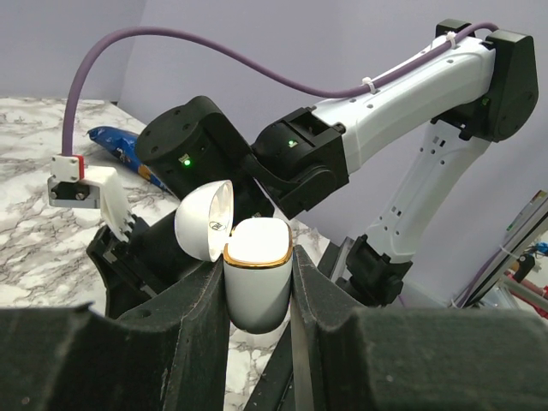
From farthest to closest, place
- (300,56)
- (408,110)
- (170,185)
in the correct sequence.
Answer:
(300,56), (408,110), (170,185)

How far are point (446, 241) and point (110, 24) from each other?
0.942m

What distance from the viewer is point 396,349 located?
0.031 meters

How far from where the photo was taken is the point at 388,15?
2.219 feet

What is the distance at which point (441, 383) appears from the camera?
30mm

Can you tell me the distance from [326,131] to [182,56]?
710mm

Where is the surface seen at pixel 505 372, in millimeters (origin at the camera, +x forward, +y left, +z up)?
(30, -21, -15)

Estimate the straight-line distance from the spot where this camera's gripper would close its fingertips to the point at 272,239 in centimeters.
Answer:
3.9

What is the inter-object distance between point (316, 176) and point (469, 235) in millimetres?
612

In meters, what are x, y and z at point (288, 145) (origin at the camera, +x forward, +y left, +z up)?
(0.290, -0.010, 0.055)

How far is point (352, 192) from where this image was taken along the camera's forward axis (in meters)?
0.808

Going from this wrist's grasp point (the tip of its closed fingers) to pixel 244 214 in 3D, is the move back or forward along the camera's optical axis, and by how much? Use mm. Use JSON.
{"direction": "forward", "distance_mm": 135}

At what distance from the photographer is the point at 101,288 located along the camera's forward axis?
0.390 metres

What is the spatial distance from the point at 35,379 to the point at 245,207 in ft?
0.831

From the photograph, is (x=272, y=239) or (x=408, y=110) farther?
(x=408, y=110)

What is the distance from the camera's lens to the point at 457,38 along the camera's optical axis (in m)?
0.327

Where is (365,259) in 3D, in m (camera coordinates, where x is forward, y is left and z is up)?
(0.497, -0.132, -0.075)

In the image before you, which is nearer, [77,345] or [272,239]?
[77,345]

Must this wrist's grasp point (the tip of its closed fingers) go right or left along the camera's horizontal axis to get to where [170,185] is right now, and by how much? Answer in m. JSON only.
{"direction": "left", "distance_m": 0.071}

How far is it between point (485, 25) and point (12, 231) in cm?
57.9

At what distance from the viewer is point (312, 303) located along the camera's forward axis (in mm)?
82

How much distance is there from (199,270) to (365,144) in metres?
0.238

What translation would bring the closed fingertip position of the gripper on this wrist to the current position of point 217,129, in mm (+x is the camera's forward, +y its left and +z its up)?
(94, 37, 76)

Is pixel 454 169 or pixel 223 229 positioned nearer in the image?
pixel 223 229

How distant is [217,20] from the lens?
0.798m

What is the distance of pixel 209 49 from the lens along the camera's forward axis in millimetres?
824

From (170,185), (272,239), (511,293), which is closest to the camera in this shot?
(272,239)
